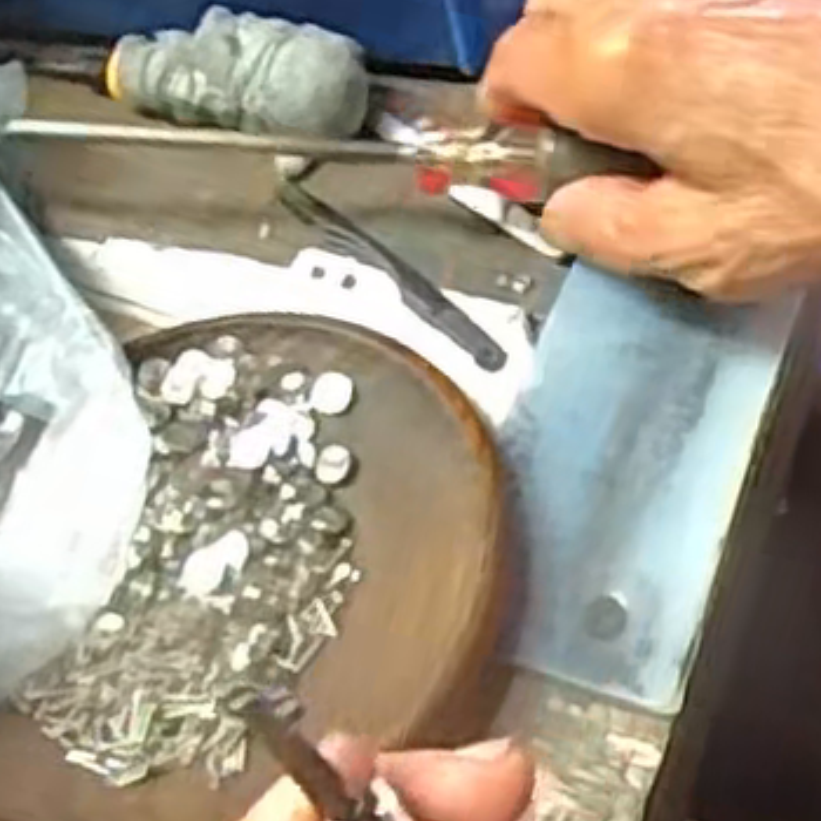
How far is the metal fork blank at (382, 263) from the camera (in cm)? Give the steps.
Endpoints: (279, 162), (493, 373)
Actual size: about 7.0 cm
Size in the image = sqrt((493 - 279)^2 + (373 - 162)^2) = 301 px
Focal length: about 1470 px
Distance = focal length * actual size / size in the image = 1470 * 7.0 / 301 = 34.2 cm
